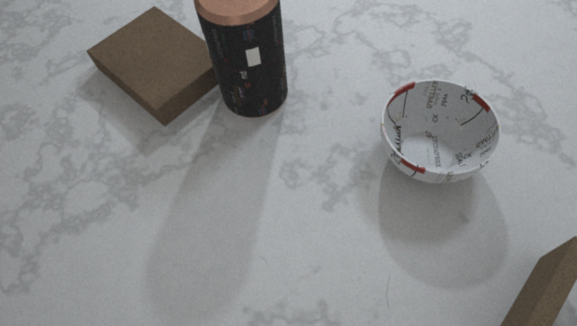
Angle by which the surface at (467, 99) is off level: 83°
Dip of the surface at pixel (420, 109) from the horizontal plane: 57°
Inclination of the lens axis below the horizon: 60°
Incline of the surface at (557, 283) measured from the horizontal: 0°
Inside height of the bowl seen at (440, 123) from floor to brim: 1.8 inches
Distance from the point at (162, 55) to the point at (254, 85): 4.7 inches
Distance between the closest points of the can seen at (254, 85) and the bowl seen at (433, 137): 3.8 inches
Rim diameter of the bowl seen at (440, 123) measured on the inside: 3.5 inches
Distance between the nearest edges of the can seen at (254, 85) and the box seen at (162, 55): 0.2 inches
